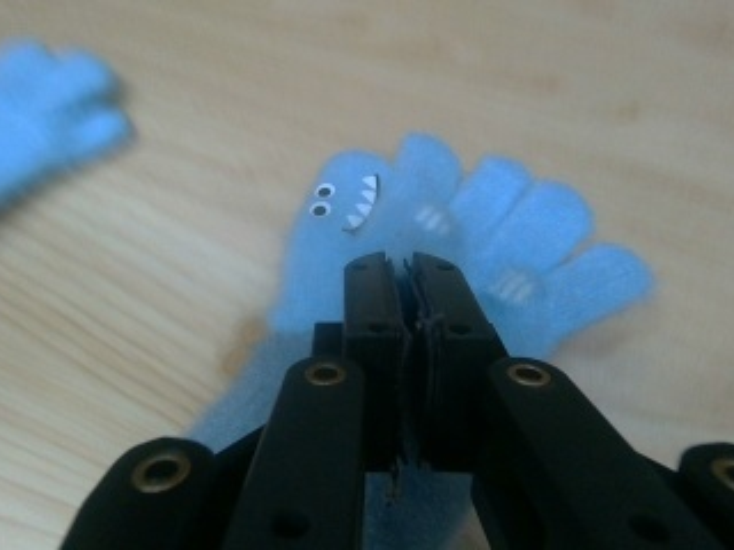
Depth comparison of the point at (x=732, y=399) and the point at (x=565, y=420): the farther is the point at (x=732, y=399).
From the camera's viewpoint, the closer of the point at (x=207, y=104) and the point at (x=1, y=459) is the point at (x=1, y=459).
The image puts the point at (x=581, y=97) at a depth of 20.3 cm.
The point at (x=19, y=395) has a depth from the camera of 13.9 cm.
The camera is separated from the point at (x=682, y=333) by 15.7 cm.
